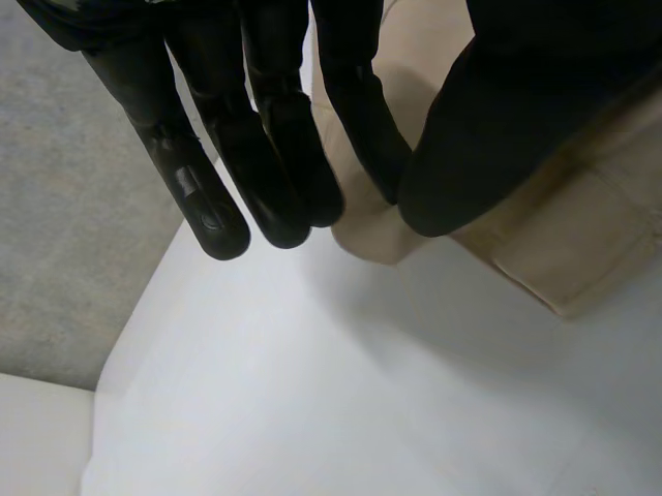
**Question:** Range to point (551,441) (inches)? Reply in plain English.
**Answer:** Depth: 4.8 inches.

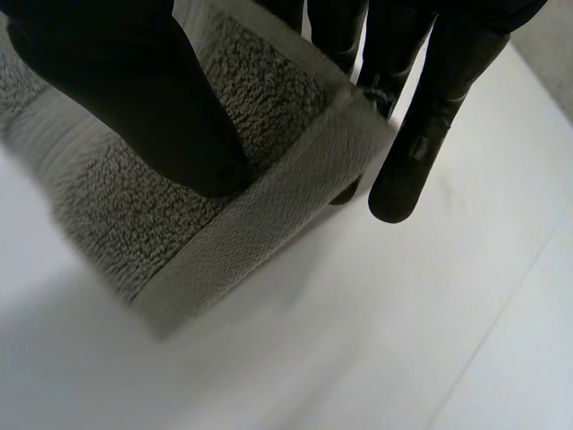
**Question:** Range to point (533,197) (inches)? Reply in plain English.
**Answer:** Depth: 15.0 inches.

